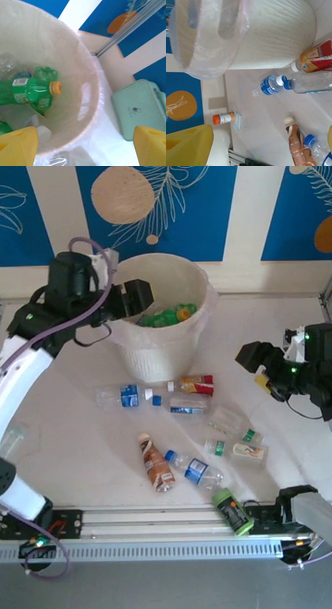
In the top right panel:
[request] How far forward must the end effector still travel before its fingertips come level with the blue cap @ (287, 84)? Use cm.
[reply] Around 28.8 cm to go.
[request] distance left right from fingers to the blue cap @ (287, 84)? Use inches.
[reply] My estimate is 2.1 in right.
